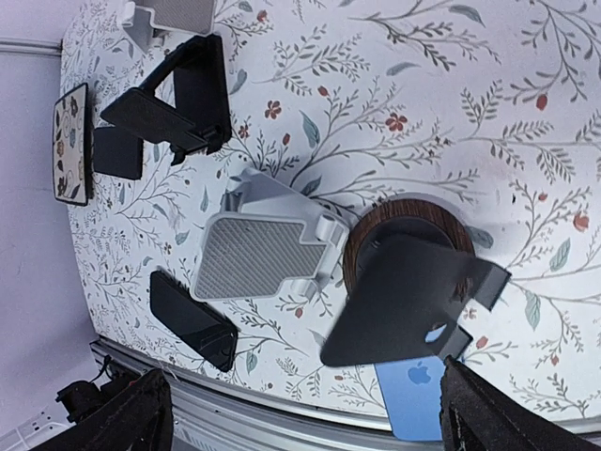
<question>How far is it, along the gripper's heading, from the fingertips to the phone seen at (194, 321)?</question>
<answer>Around 20.1 cm to go.</answer>
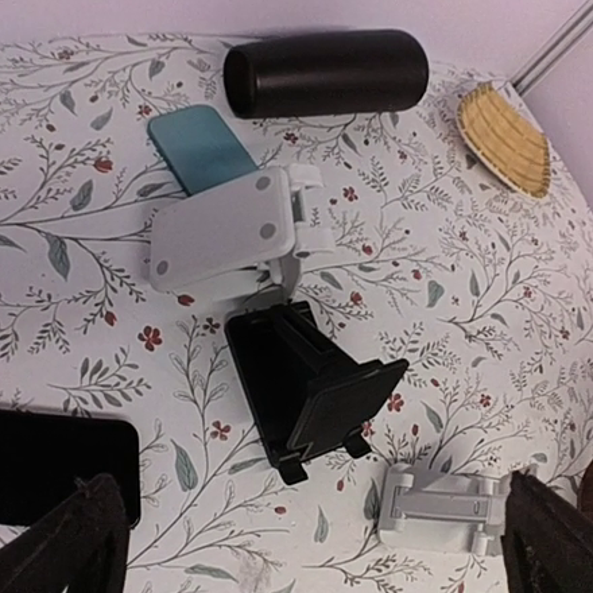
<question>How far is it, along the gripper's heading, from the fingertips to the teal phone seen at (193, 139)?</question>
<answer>Around 33.2 cm to go.</answer>
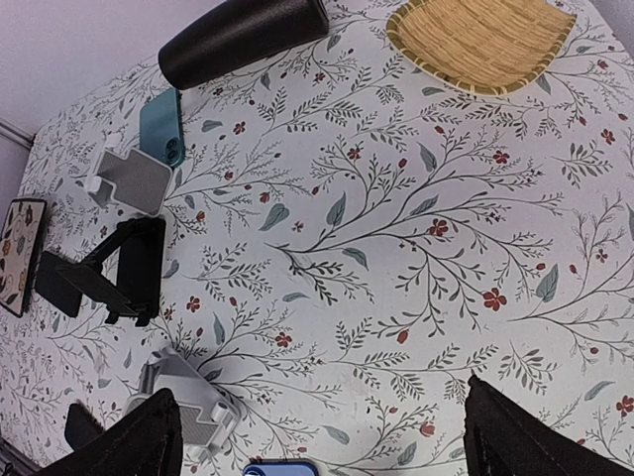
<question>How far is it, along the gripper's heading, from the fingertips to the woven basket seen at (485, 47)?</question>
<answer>Around 29.0 cm to go.</answer>
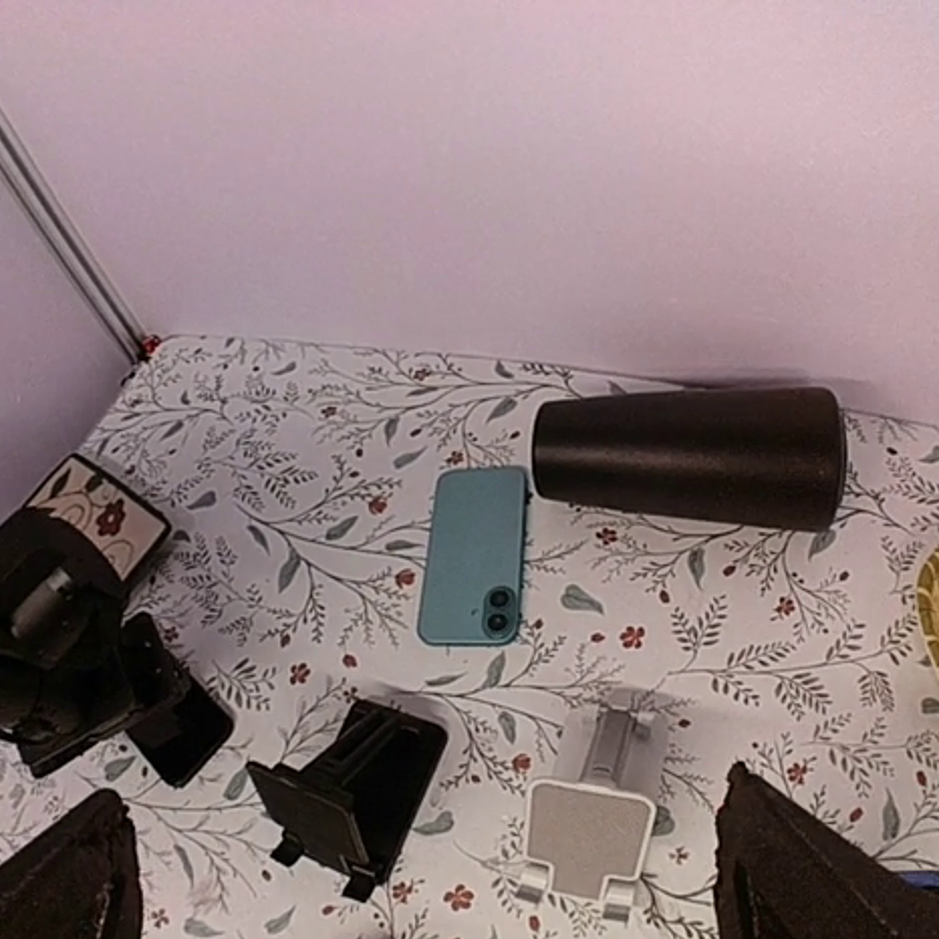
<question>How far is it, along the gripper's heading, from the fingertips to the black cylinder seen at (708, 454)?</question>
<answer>Around 31.7 cm to go.</answer>
